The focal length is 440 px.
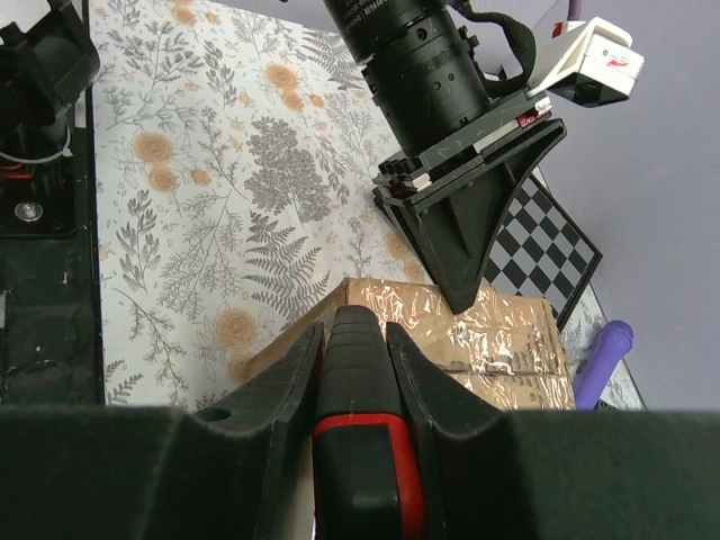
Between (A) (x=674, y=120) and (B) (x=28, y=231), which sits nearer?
(B) (x=28, y=231)

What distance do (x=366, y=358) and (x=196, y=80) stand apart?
53.2 cm

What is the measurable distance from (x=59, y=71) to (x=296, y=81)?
1.124 ft

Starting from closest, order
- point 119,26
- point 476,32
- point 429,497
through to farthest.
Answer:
point 429,497, point 119,26, point 476,32

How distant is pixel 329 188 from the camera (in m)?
0.557

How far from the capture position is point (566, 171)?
0.793 meters

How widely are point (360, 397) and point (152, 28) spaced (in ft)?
1.993

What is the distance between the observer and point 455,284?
0.266 meters

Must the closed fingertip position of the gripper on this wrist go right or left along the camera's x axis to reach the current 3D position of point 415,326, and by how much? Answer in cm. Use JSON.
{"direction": "right", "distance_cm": 3.4}

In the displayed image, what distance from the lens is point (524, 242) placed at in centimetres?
66.1

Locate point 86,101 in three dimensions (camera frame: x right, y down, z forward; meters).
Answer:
(-0.287, -0.181, 0.457)

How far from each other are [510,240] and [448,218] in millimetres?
428

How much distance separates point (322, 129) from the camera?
59.5cm

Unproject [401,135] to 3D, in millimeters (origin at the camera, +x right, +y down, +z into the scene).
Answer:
(23, -80, 255)

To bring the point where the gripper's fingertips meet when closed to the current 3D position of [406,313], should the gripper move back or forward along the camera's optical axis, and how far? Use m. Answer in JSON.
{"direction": "forward", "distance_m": 0.108}

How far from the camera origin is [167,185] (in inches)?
18.08

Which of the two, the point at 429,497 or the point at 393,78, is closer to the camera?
the point at 429,497

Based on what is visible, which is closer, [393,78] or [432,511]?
[432,511]

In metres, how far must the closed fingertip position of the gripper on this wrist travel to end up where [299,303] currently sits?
0.331

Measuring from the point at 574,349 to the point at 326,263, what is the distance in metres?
0.398

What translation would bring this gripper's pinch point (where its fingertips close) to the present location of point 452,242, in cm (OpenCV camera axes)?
(5.5, -3.8, 11.0)

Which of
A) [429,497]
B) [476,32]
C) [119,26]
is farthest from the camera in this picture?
[476,32]

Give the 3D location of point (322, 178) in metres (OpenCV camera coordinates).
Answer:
(-0.048, -0.122, 0.560)

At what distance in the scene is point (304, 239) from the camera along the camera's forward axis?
50.9cm

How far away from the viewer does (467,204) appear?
252 millimetres

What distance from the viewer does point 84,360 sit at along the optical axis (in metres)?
0.363

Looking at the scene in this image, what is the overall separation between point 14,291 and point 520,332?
0.398 meters
